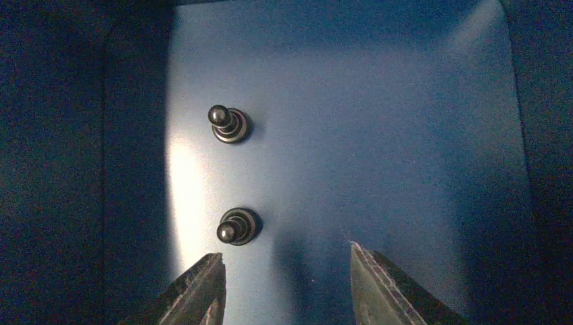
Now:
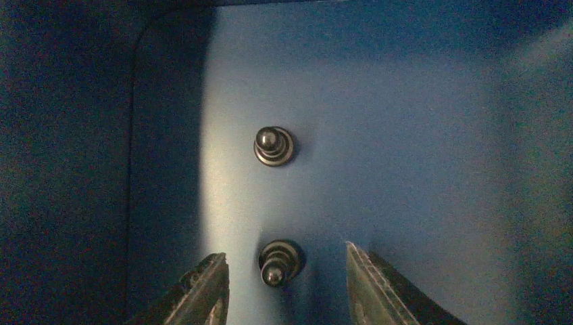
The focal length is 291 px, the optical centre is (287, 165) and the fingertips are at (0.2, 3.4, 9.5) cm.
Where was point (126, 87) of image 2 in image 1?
[96, 86]
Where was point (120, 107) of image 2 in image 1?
[93, 108]
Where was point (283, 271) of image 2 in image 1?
[236, 229]
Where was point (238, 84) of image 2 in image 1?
[198, 74]
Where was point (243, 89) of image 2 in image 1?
[202, 78]
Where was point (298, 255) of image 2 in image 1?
[254, 221]
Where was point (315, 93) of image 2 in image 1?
[266, 78]
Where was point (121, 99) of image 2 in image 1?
[93, 101]
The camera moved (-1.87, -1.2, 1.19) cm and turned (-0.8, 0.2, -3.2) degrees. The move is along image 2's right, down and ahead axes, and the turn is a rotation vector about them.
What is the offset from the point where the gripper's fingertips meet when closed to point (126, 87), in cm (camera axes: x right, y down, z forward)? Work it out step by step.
In image 1: (96, 86)
Lens distortion: small
With the camera's turn undone = (96, 86) rotated by (0.8, -0.2, 3.2) degrees = (99, 71)
Parallax in x = 99 - 126 = -27 px
Pixels from centre = 99 - 287 = -188 px
Depth = (focal length * move right - pixels from centre * move ahead) / parallax = (291 * (-1.87) - (-188) * 1.19) / (-27) = (-544.17 - (-223.72)) / (-27) = -320.45 / (-27) = 11.9 cm
Right of the camera = (x - centre x) * depth / focal length = (126 - 287) * 11.9 / 291 = -6.6 cm
Down from the camera = (y - centre y) * depth / focal length = (87 - 165) * 11.9 / 291 = -3.2 cm
Offset = (right, down, depth) - fingertips = (-6.6, -3.2, 11.9) - (0.2, 3.4, 9.5) = (-6.8, -6.6, 2.4) cm
Between the fingers? no
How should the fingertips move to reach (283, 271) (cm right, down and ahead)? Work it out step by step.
In image 1: (236, 229)
Lens distortion: small
With the camera's turn undone = (236, 229) rotated by (0.8, -0.2, 3.2) degrees = (232, 222)
Parallax in x = 232 - 283 = -51 px
Pixels from centre = 232 - 287 = -55 px
Depth = (focal length * move right - pixels from centre * move ahead) / parallax = (291 * (-1.87) - (-55) * 1.19) / (-51) = (-544.17 - (-65.45)) / (-51) = -478.72 / (-51) = 9.4 cm
Right of the camera = (x - centre x) * depth / focal length = (283 - 287) * 9.4 / 291 = -0.1 cm
Down from the camera = (y - centre y) * depth / focal length = (271 - 165) * 9.4 / 291 = 3.4 cm
Offset = (right, down, depth) - fingertips = (-0.1, 3.4, 9.4) - (0.2, 3.4, 9.5) = (-0.3, 0.0, -0.1) cm
Between the fingers? yes
